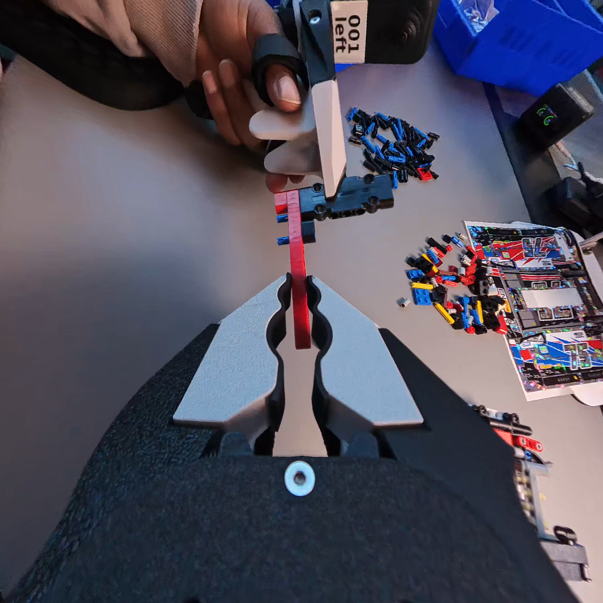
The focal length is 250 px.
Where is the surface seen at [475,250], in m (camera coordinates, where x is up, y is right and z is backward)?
(0.060, 0.203, -0.295)

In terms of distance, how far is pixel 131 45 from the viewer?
207mm

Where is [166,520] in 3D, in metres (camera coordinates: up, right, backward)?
(-0.038, -0.024, -0.044)

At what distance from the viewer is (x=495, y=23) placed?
0.36m

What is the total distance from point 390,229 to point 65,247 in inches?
10.73

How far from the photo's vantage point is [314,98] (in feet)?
0.49

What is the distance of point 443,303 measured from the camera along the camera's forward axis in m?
0.25

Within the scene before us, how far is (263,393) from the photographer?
7.0 cm

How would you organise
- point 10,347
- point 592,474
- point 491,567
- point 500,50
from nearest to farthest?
point 491,567 < point 10,347 < point 592,474 < point 500,50

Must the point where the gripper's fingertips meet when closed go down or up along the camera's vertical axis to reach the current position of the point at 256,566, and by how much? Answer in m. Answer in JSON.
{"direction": "down", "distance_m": 0.056}

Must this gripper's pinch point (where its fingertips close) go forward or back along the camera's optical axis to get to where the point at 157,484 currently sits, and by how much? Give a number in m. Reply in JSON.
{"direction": "back", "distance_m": 0.104}

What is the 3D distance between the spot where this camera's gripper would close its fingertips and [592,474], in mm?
338

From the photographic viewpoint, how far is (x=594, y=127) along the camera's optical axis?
2.59m

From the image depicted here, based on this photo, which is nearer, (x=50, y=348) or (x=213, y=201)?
(x=50, y=348)

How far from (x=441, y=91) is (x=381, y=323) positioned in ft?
1.38

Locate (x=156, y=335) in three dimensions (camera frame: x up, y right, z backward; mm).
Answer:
(-23, -96, -168)

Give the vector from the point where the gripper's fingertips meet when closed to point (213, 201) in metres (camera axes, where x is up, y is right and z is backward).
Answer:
(0.070, -0.075, -0.061)

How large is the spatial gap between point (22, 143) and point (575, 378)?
536mm

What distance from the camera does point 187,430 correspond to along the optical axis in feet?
0.20

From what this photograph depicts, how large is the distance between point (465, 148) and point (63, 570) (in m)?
0.50

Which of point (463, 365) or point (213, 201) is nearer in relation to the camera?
point (213, 201)

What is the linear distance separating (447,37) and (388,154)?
12.87 inches

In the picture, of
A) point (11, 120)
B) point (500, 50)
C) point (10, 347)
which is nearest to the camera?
point (10, 347)

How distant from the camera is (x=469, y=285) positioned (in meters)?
0.27

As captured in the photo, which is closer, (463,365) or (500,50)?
(463,365)

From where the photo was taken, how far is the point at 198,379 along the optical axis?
74 mm

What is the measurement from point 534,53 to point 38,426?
0.77m
